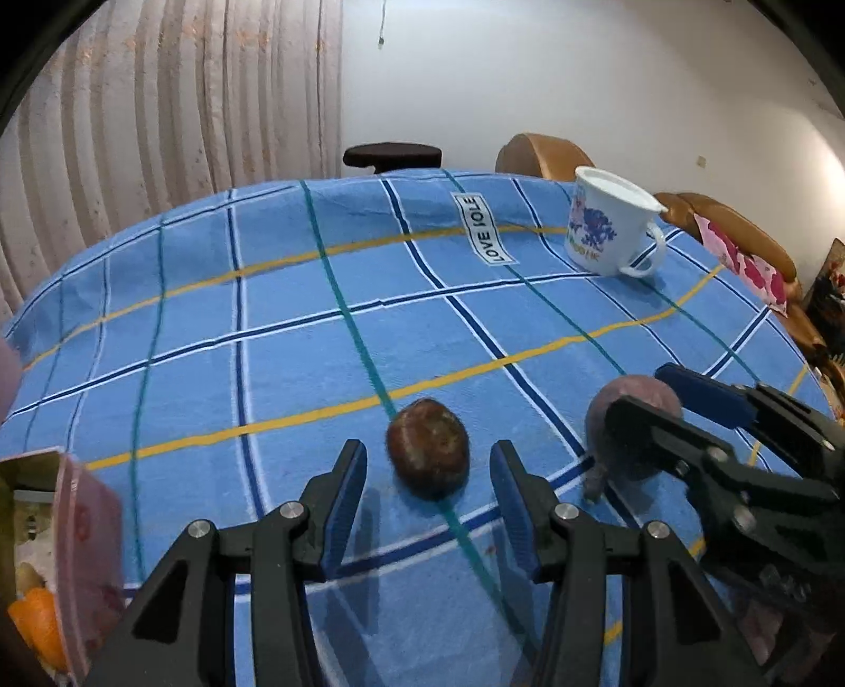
The true width of the dark brown round fruit seen at [426, 437] is 3 cm.
The Euclidean distance from the dark stool seen at [383, 156] to the dark brown round fruit seen at [426, 437] measures 195 cm.
